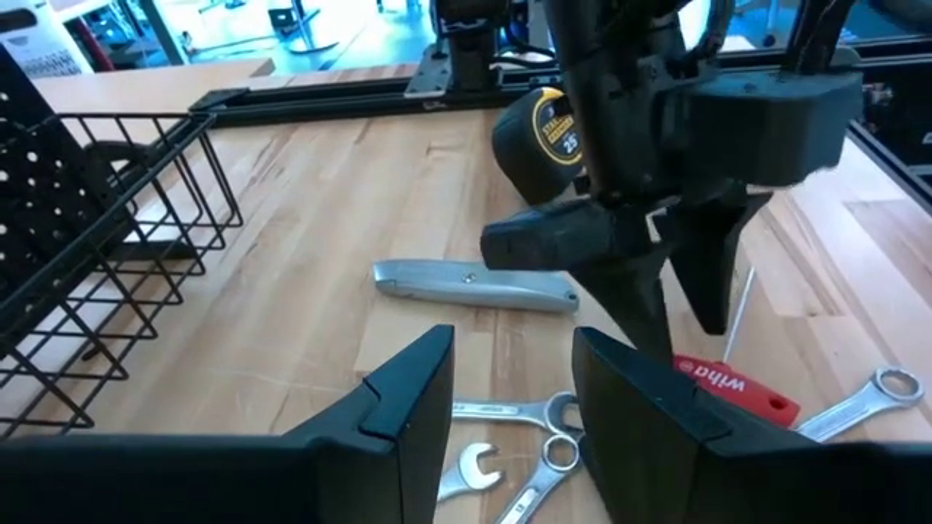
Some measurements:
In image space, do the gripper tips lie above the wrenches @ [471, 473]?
yep
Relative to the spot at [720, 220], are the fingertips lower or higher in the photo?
lower
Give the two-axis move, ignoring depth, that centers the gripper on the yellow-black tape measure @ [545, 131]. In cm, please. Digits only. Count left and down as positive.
-4.8, -2.9
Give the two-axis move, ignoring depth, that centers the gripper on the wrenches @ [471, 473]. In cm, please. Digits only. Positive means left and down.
+1.0, +12.4
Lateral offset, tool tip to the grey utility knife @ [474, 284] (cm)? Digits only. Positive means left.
+0.8
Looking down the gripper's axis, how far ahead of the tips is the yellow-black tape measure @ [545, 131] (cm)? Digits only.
28.8
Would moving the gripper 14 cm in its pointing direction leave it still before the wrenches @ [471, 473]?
nope
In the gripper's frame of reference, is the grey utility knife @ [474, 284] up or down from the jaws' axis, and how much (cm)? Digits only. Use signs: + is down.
+6.4
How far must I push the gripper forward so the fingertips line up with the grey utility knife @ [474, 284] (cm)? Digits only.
19.8
